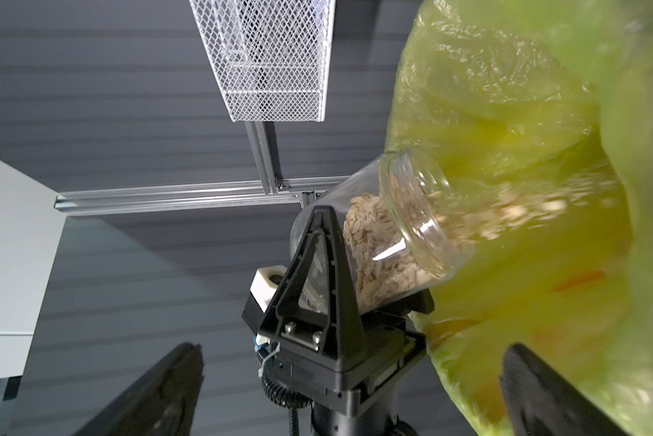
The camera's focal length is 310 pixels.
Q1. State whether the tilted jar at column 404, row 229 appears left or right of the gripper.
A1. right

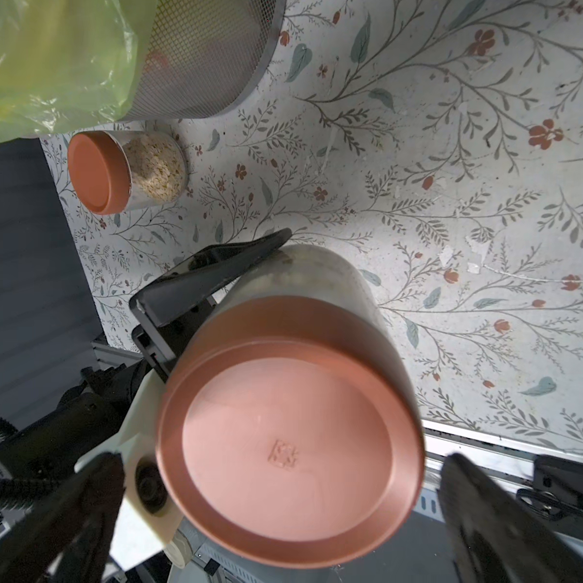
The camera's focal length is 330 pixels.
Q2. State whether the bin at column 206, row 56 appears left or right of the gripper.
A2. left

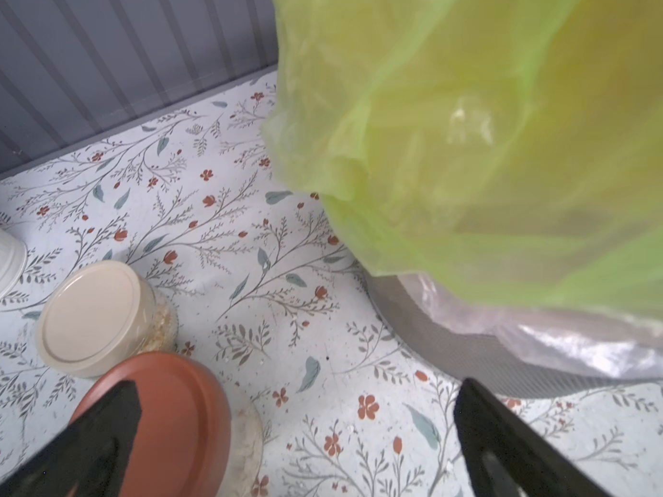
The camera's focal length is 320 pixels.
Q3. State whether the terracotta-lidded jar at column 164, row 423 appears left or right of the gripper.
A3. left

